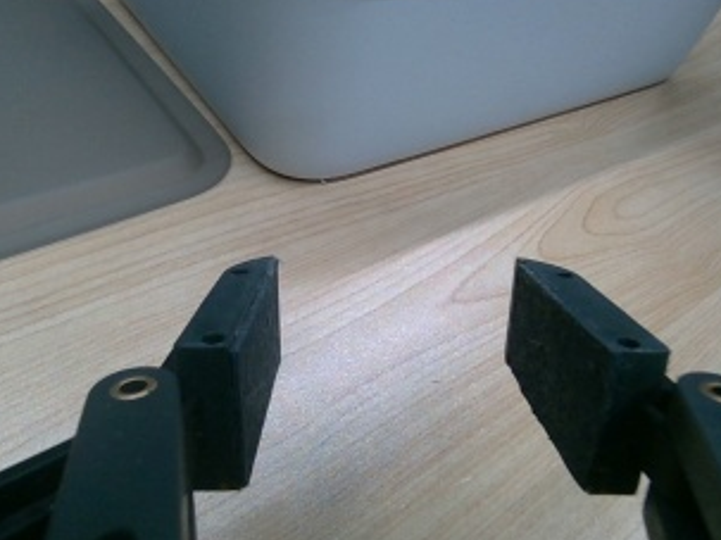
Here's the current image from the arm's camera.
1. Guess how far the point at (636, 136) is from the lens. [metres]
0.275 m
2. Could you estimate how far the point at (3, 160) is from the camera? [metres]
0.184 m
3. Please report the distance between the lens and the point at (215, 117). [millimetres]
228 mm
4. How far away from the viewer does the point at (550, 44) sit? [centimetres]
22.4 cm
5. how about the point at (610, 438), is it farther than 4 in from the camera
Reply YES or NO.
NO
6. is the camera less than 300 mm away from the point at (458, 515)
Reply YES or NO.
YES
